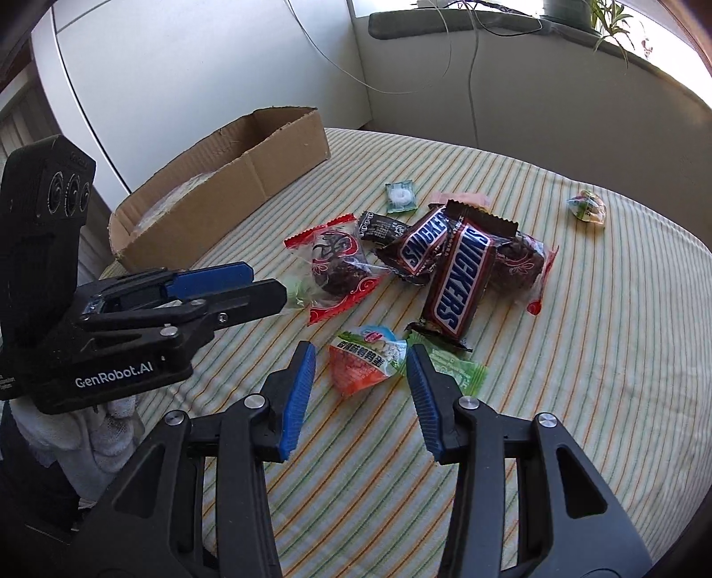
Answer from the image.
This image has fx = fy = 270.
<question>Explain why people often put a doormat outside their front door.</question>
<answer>It lets people wipe dirt and water off their shoes before going inside.</answer>
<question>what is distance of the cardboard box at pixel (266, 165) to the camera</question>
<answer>Approximately 23.7 centimetres.</answer>
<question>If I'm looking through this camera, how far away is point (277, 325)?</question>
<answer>Its depth is about 16.8 centimetres.</answer>
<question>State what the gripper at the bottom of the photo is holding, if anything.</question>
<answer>Its jaws are open near a colourful wrapped sweet, and it doesn't appear to be gripping anything.</answer>
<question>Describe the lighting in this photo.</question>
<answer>Daylight comes from a bright window at the upper right, leaving the wall below it in shade.</answer>
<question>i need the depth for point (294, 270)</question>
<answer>Roughly 19.7 centimetres from the viewpoint.</answer>
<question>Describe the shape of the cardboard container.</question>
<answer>Long, open-topped rectangular box</answer>
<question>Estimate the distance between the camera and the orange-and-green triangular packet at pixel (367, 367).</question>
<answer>The camera is 12.4 centimetres from the orange-and-green triangular packet at pixel (367, 367).</answer>
